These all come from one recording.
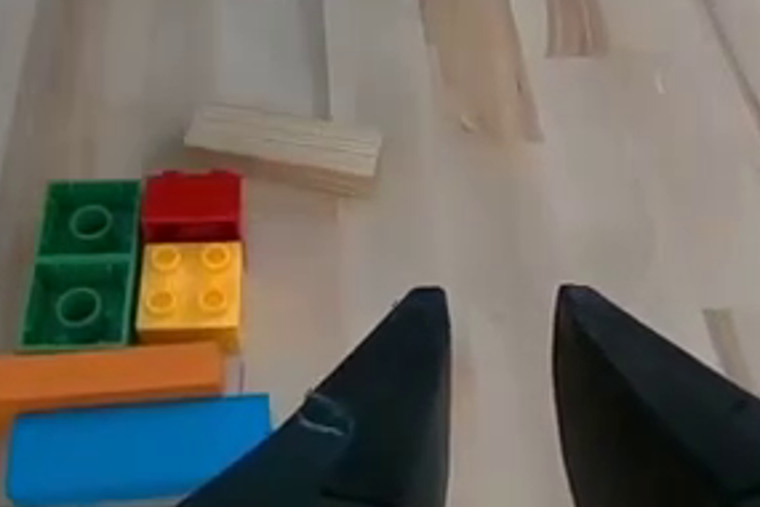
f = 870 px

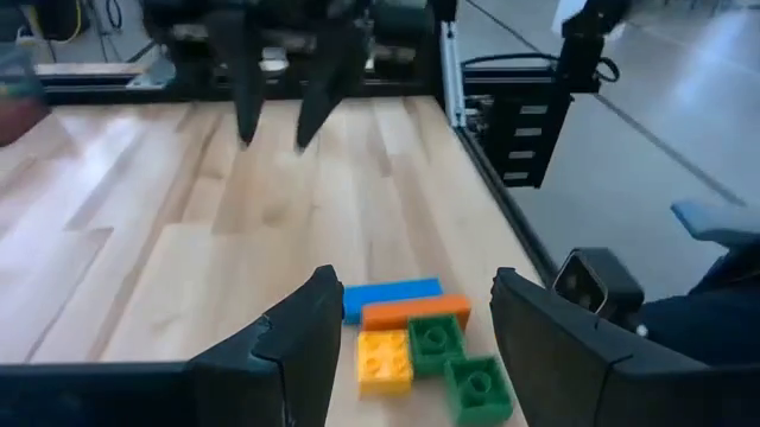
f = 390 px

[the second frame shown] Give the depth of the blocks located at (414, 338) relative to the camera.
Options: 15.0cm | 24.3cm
24.3cm
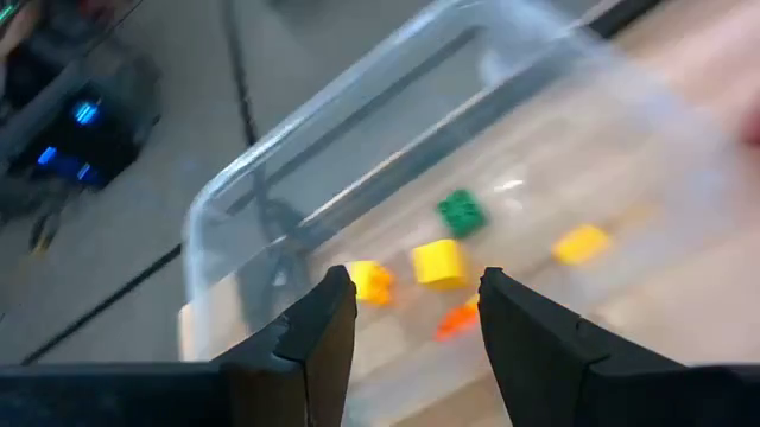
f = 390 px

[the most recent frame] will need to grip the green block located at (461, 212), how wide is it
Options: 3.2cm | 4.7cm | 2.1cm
3.2cm
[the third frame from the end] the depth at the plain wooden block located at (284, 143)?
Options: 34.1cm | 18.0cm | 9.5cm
34.1cm
